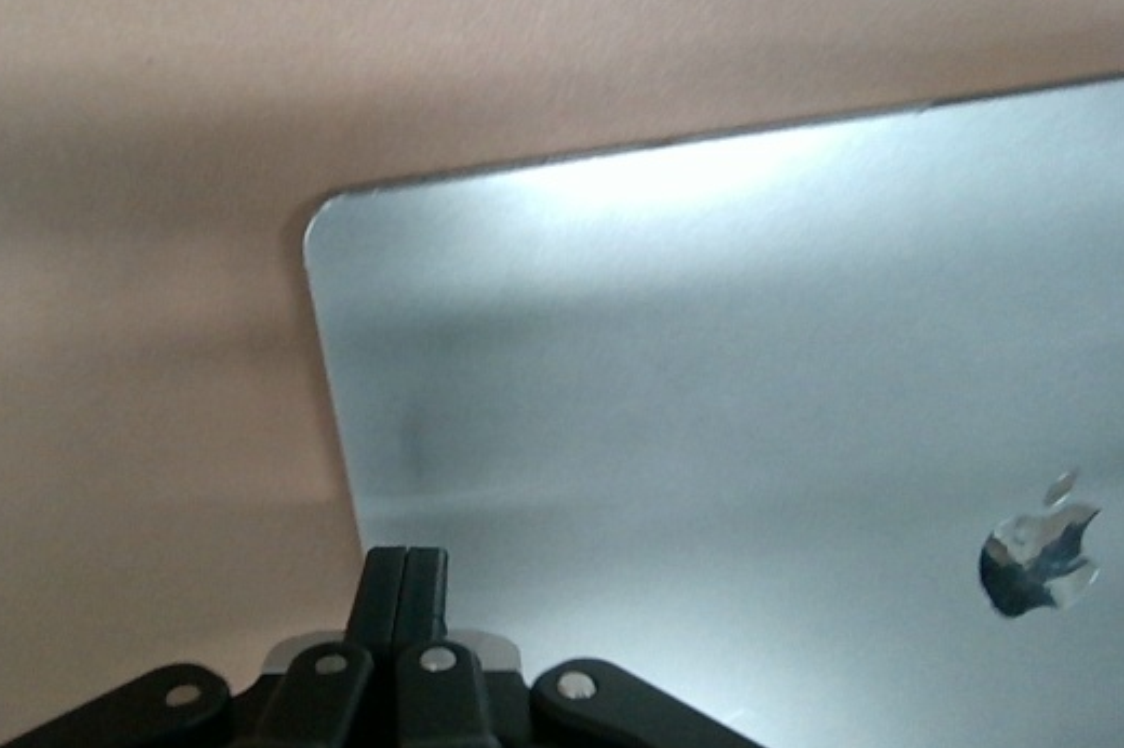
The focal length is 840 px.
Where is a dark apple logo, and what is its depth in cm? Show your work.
Pixel: (1032, 567)
Endpoints: (991, 599), (1100, 513)
Apparent span = √((1100 − 991)² + (599 − 513)²) = 139 px
Real span ≈ 3.3 cm
Depth = focal length × real span / apparent span = 840 × 3.3 / 139 = 19.9 cm
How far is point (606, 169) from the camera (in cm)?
15.9
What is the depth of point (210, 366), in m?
0.16
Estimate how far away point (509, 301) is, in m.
0.16
